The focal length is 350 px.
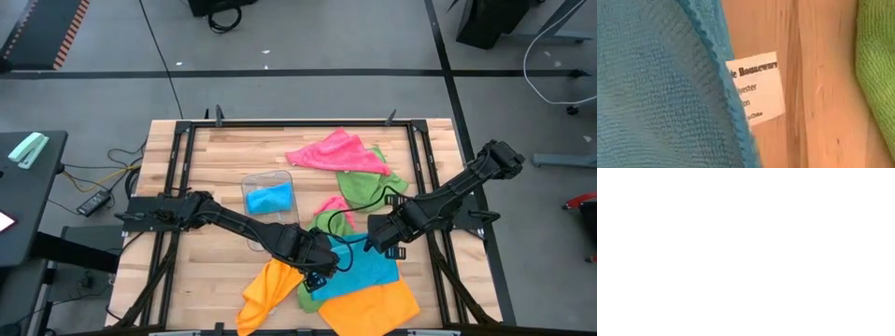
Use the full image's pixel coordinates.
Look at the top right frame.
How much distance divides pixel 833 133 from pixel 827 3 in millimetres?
80

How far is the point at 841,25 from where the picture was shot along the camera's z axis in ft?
0.700

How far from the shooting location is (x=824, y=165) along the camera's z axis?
0.228 meters

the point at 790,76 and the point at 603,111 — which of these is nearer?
the point at 603,111

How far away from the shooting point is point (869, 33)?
0.669 feet

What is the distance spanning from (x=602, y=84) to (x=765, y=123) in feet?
0.329

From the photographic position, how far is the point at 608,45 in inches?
6.11

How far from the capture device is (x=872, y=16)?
202mm

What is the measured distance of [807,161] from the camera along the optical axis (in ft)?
0.737

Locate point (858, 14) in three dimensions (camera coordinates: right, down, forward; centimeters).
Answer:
(6.4, -3.9, 20.9)

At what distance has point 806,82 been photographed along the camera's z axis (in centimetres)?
21.5

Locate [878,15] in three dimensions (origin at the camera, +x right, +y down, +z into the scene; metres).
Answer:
(0.072, -0.037, 0.200)

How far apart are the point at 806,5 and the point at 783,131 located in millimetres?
75

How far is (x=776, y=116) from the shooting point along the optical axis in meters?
0.214

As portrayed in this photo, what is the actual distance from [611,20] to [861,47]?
13.8cm

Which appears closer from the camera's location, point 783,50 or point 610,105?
point 610,105

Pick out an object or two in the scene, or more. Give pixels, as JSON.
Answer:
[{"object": "white label", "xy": [755, 88]}]
